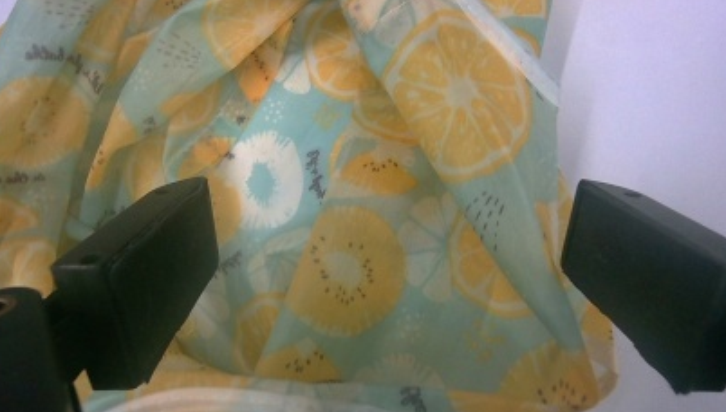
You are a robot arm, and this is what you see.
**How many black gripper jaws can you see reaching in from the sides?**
There are two black gripper jaws, one on the left and one on the right.

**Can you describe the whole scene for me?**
A thin, folded sheet or bag in light teal, covered with yellow, orange and white fruit prints, fills most of the view. It lies on a plain pale surface that shows along the right side. Dark gripper jaws stick in from the left and right edges, and nothing is clearly held between them.

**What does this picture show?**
It shows a thin, crinkled teal material printed with yellow and orange fruit slices, seen between the dark jaws of a gripper.

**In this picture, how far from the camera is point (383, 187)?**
approx. 0.151 m

